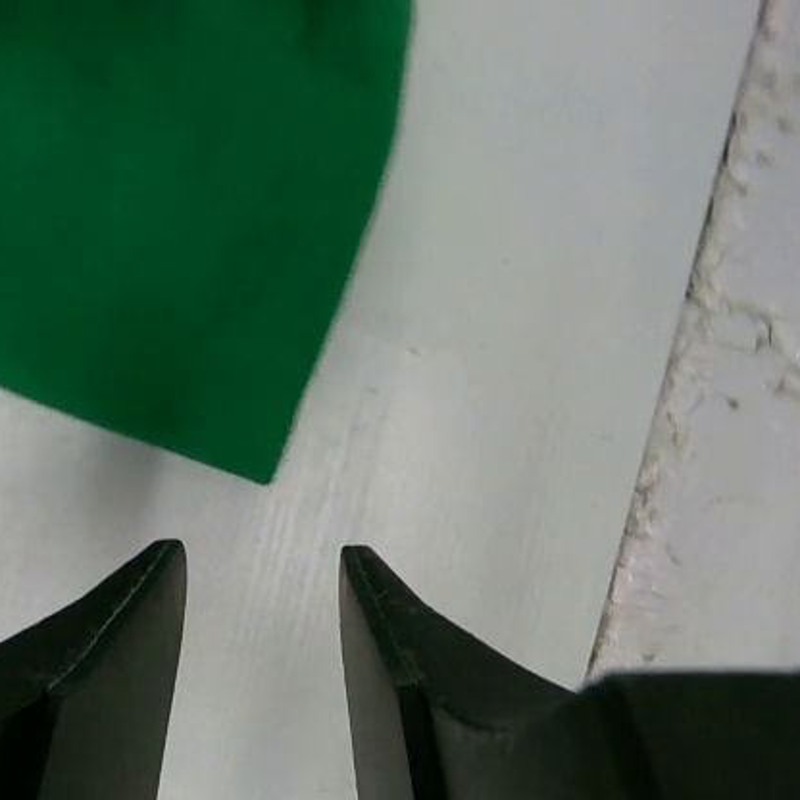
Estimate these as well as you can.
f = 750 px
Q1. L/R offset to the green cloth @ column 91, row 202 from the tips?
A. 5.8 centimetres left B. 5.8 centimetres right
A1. A

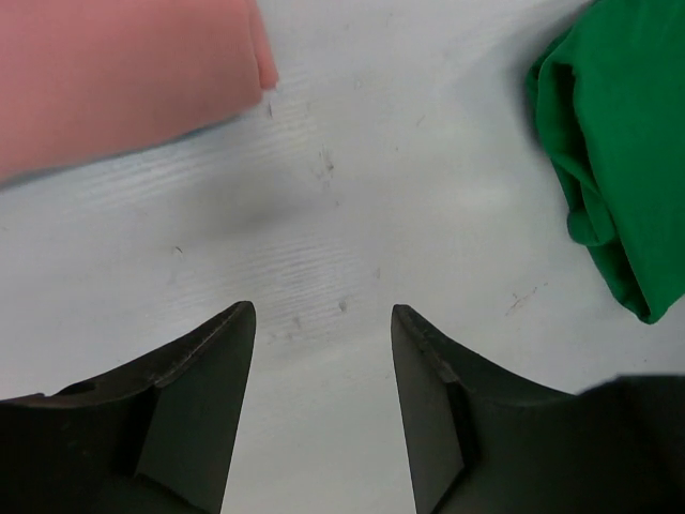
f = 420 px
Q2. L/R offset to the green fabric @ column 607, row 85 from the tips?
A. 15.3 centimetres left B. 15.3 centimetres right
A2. B

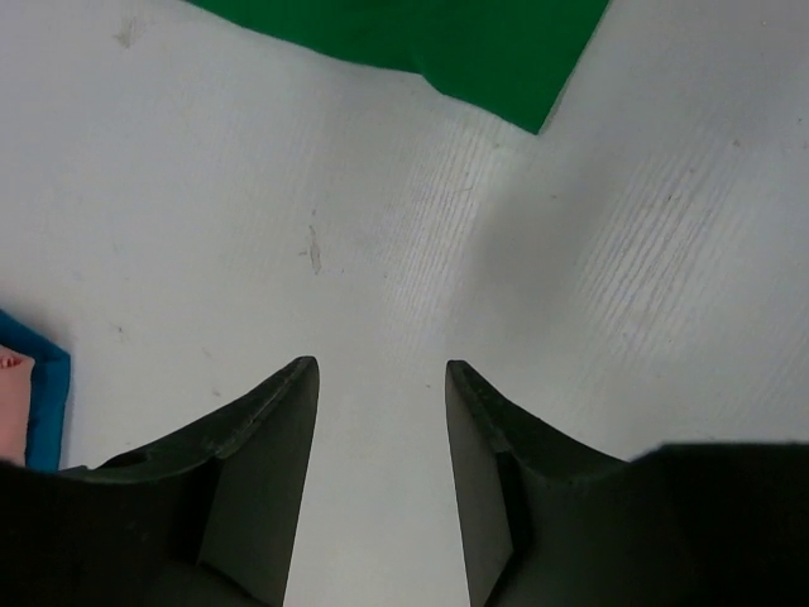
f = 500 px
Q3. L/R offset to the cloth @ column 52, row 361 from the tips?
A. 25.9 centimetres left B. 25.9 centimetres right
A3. A

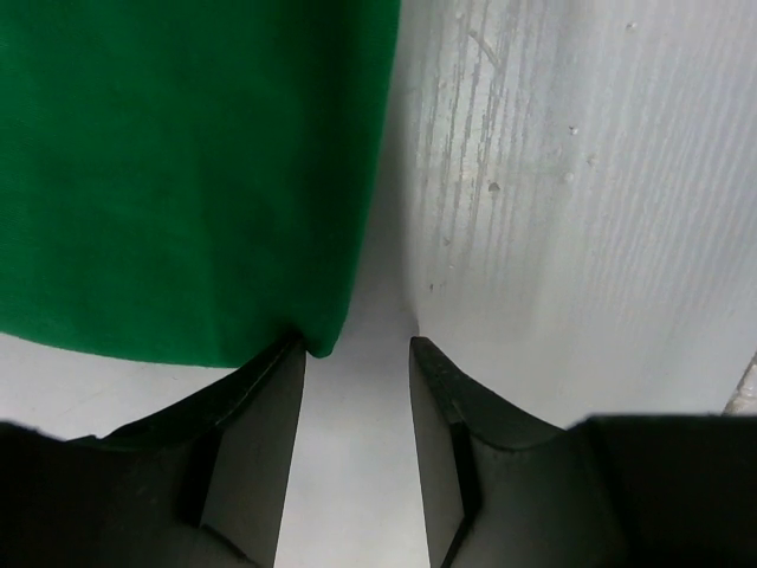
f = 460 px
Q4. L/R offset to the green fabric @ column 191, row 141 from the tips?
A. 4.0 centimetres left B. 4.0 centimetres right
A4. A

